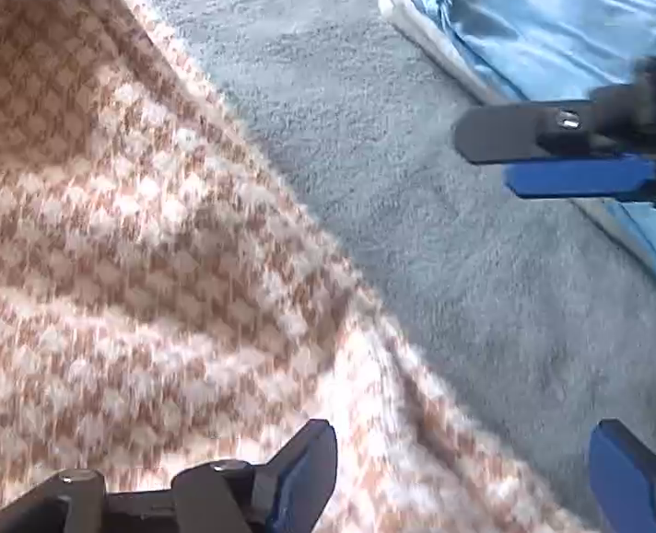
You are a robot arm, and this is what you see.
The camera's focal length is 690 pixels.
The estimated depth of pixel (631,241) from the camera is 413 millimetres.
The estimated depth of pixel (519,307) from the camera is 373 millimetres.
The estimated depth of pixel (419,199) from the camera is 386 millimetres.
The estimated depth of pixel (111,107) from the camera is 298 millimetres.
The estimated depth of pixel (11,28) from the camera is 296 millimetres.
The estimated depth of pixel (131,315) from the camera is 265 millimetres.
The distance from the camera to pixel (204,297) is 278 millimetres.
